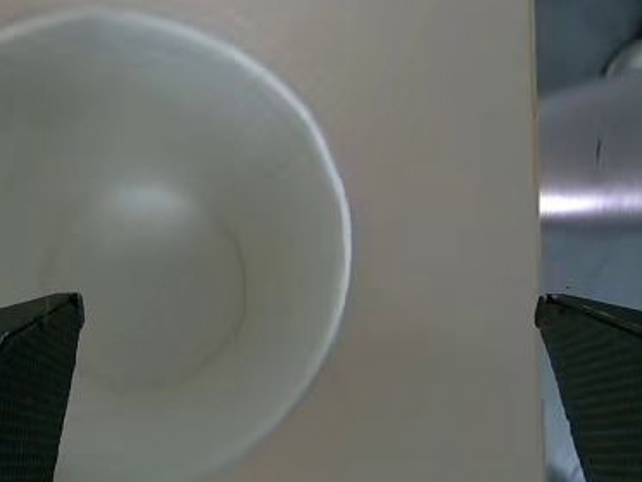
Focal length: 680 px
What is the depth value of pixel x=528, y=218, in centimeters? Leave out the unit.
21.6
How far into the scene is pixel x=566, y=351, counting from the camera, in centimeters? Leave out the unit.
10.1
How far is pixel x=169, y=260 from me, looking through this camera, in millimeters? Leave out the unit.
184
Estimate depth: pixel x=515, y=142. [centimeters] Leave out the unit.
21.9
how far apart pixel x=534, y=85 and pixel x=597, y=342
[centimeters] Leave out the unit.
14.8
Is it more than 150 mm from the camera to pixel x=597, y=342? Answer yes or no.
No
